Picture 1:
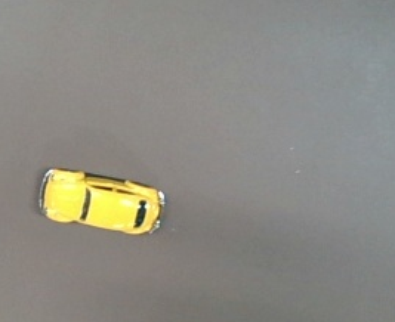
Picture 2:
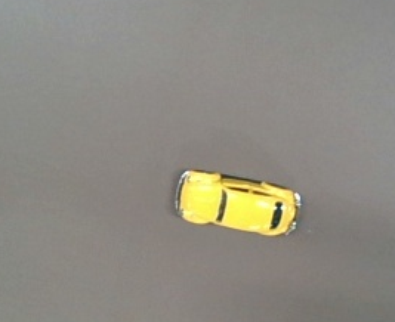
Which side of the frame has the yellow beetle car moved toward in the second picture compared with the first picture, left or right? right
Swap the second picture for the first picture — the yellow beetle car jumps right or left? left
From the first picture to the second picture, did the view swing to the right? no
